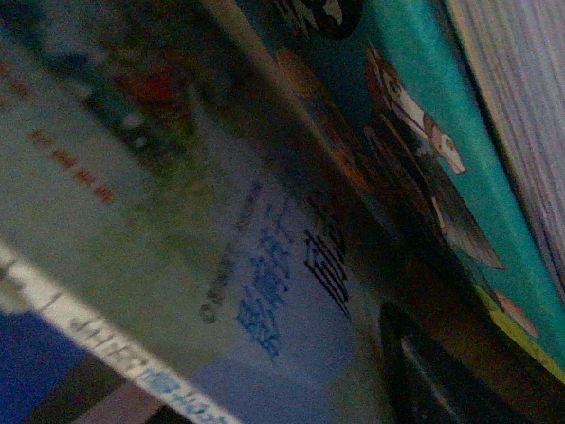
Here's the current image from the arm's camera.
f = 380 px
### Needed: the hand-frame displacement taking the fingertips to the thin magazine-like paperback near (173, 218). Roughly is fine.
The thin magazine-like paperback near (173, 218) is 3 cm left, 4 cm up and 2 cm back.

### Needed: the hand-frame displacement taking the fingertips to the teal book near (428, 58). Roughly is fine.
The teal book near (428, 58) is 1 cm right, 6 cm up and 1 cm back.

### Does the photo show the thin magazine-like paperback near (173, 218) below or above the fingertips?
In the photo, the thin magazine-like paperback near (173, 218) is above the fingertips.

